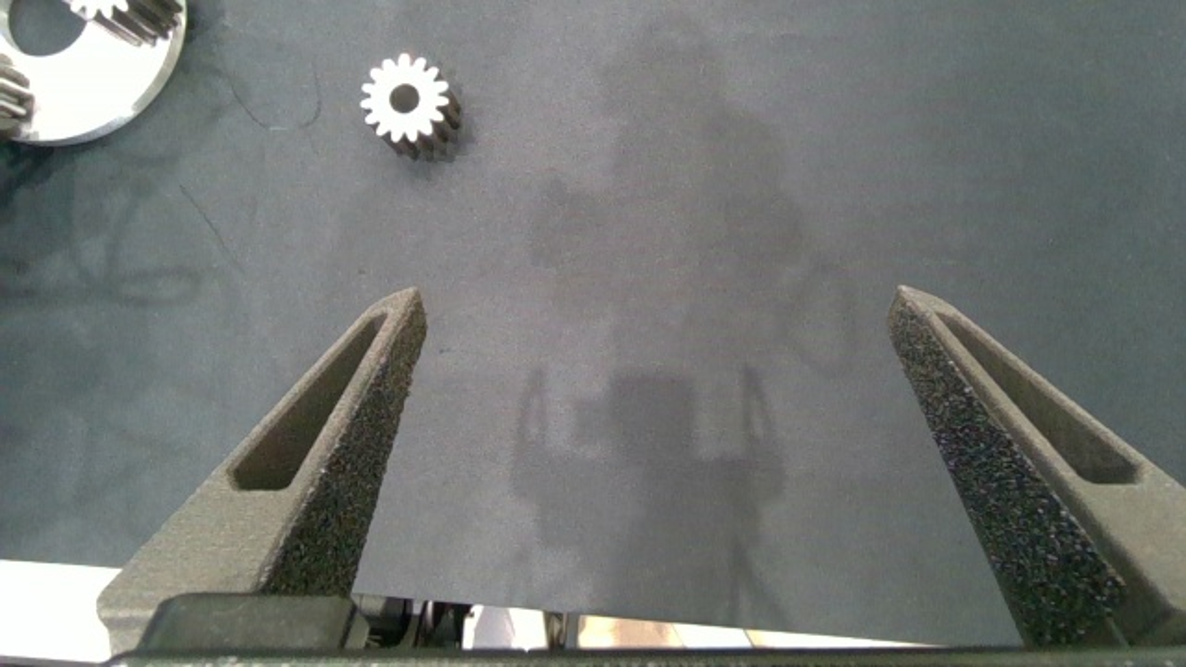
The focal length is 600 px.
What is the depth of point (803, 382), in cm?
29.7
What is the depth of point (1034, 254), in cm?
29.7
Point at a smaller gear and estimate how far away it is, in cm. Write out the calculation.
Location: (414, 112)
Edges: (376, 131), (447, 87)
Apparent size = sqrt((447 - 376)^2 + (131 - 87)^2) = 84 px
Actual size: about 3.9 cm
Distance from the camera = focal length * actual size / apparent size = 600 * 3.9 / 84 = 27.9 cm
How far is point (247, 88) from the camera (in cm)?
31.3
